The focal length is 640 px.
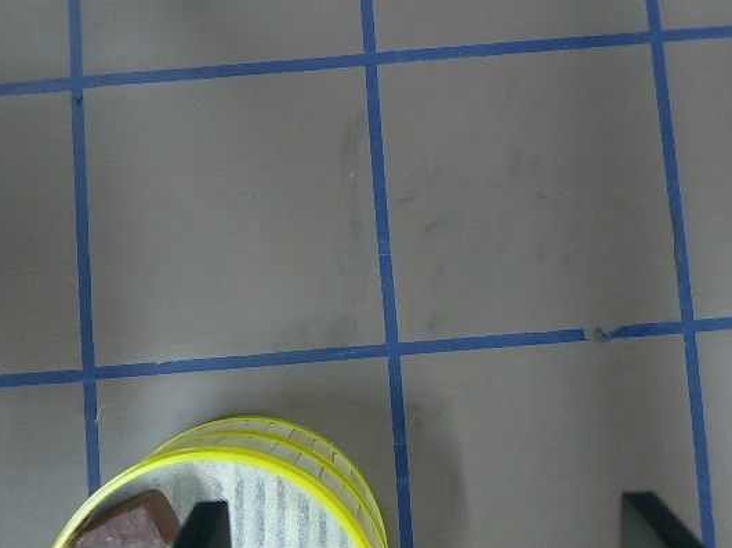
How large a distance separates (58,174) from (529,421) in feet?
1.417

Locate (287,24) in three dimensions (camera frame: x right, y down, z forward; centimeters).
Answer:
(-6.4, -20.7, 52.8)

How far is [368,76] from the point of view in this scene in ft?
1.722

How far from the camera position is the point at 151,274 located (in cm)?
52.1

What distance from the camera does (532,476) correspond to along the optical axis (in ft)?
1.665

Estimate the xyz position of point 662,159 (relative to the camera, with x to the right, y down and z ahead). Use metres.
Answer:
(0.242, -0.094, 0.517)

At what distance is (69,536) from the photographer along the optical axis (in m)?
0.398

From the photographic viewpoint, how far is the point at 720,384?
508 mm

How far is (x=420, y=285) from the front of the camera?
0.516 meters

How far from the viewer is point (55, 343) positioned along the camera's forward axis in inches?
20.46

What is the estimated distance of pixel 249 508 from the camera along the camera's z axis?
1.435 ft

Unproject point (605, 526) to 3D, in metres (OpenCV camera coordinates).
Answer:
(0.191, 0.201, 0.505)

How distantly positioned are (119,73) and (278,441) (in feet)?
1.068

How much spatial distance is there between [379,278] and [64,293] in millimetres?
255

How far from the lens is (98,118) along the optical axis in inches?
20.77

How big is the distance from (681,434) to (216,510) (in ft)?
1.546

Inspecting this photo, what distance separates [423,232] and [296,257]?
105mm
